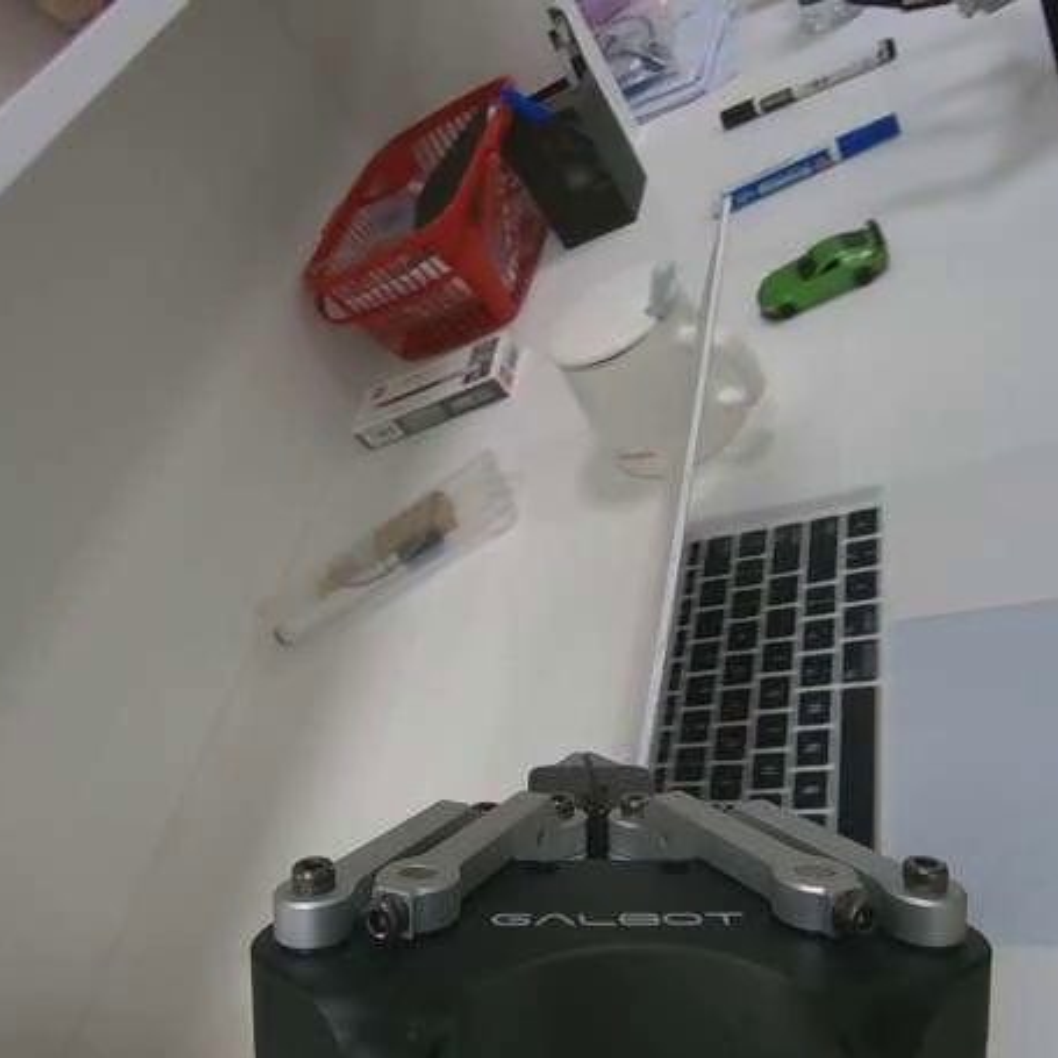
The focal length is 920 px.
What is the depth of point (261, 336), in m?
0.750
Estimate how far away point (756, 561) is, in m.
0.464
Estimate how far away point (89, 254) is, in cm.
62.8
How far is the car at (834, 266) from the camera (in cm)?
53.1
